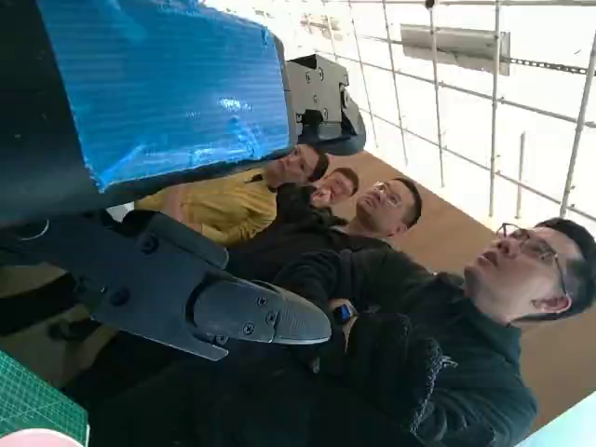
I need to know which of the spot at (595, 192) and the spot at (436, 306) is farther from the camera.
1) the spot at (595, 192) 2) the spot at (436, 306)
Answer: 1)
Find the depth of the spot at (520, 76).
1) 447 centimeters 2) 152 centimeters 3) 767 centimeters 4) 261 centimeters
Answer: 4)
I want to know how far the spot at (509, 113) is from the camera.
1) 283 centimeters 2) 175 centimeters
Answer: 1)
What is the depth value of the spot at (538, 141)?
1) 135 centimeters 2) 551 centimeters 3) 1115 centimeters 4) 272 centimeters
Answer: 4)
